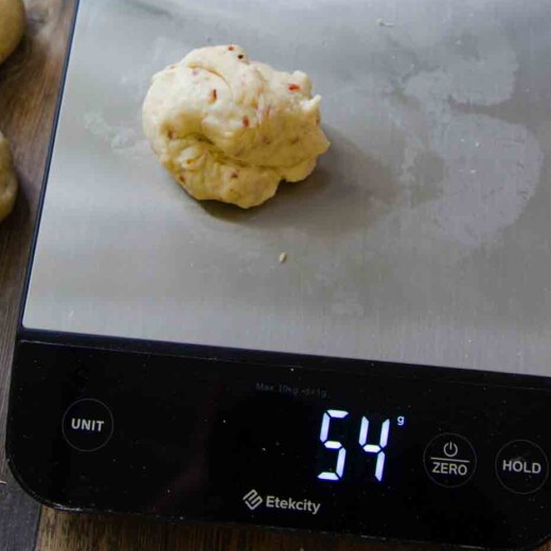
Input: What does the etekcity logo at (280, 502) measure lengthwise in metres?
Output: 0.025
Input: 0.012 m: is the 54 g reading at (366, 442) wider than that? Write 1 for yes and 0 for no.
Output: 1
Input: Could you work out the distance between the 54 g reading at (366, 442) and the etekcity logo at (280, 502) in metres?
Output: 0.033
